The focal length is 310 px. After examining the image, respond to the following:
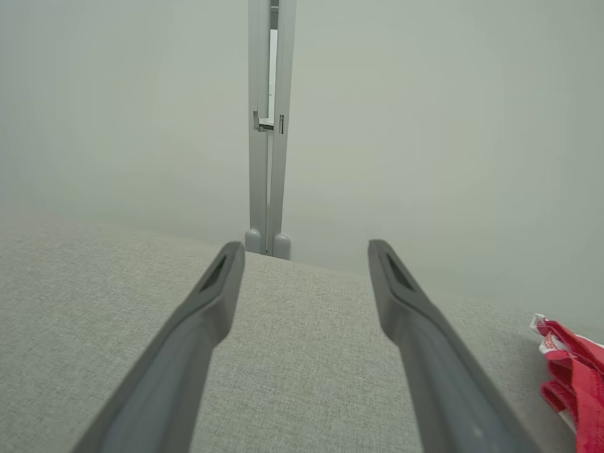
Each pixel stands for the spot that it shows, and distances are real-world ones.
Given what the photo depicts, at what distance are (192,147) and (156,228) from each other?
254mm

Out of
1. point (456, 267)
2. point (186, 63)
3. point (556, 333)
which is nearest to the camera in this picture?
point (556, 333)

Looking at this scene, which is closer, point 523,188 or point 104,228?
point 104,228

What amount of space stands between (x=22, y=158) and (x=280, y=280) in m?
0.88

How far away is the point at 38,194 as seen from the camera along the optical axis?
2.738 feet

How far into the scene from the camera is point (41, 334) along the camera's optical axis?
25.4cm

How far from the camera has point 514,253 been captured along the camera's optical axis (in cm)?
60.9

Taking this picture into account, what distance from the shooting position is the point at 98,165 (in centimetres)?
74.3

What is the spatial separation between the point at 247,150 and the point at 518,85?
0.49 metres

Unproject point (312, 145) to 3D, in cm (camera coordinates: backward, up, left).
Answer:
(-60.9, 15.8, -2.0)

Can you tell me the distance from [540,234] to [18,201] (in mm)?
1309

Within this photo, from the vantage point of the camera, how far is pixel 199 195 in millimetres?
718

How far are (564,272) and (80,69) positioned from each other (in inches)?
42.48

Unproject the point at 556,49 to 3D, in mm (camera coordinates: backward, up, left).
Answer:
(-457, 266, -382)

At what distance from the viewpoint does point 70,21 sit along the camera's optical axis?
59.8cm

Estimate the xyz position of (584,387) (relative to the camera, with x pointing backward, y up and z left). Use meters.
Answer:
(-0.203, -0.107, -0.188)

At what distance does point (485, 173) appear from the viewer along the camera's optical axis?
1.830 feet

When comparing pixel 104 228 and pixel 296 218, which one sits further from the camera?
pixel 296 218

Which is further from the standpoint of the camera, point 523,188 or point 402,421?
point 523,188

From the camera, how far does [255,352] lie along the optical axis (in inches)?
10.42

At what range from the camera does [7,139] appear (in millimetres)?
773

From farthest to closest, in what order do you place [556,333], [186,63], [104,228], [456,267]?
[456,267] > [186,63] > [104,228] > [556,333]

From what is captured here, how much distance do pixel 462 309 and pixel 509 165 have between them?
1.073ft
